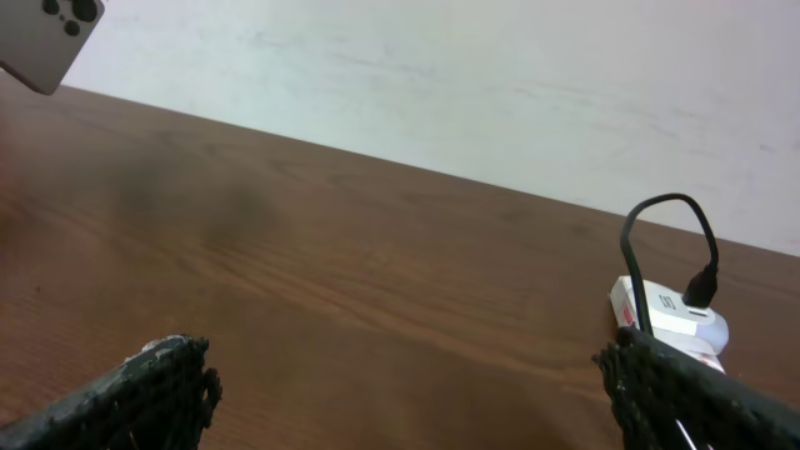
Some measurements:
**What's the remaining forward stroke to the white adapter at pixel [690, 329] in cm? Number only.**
17.6

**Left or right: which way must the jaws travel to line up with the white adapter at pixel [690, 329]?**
right

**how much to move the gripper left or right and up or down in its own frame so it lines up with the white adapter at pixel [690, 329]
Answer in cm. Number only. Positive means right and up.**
(22.4, -13.0)

